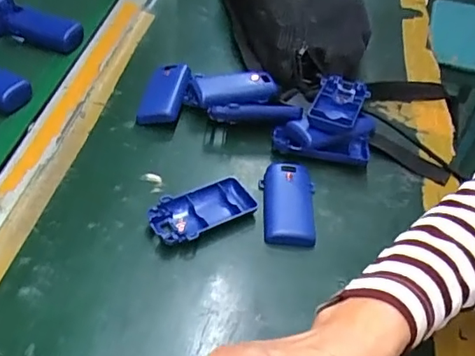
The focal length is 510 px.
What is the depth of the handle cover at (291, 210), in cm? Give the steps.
Opposite edges: (285, 163), (289, 246)
True size ≈ 7.5 cm
Size in pixels = sqrt((289 - 285)^2 + (246 - 163)^2) = 83 px
Depth = focal length * true size / size in pixels = 510 * 7.5 / 83 = 46.1 cm
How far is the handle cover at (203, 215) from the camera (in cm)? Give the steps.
Opposite edges: (150, 229), (252, 197)
True size ≈ 9.3 cm
Size in pixels = sqrt((252 - 150)^2 + (229 - 197)^2) = 107 px
Depth = focal length * true size / size in pixels = 510 * 9.3 / 107 = 44.3 cm
